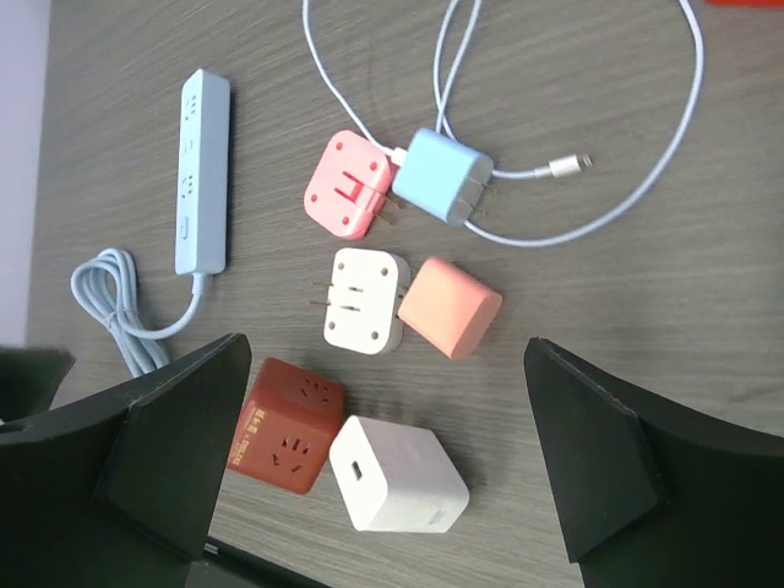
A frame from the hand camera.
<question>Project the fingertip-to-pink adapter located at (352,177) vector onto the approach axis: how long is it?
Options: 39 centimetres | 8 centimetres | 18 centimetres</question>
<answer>18 centimetres</answer>
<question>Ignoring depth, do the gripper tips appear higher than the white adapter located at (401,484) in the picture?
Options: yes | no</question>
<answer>yes</answer>
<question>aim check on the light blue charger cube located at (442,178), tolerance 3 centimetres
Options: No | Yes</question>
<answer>No</answer>
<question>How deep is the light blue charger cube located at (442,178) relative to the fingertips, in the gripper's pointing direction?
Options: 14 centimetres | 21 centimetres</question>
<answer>14 centimetres</answer>
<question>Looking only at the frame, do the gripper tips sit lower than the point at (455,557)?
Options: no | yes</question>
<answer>no</answer>
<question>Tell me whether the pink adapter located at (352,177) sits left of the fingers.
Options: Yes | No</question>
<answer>Yes</answer>
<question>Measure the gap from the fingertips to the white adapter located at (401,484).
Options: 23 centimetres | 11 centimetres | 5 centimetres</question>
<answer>11 centimetres</answer>
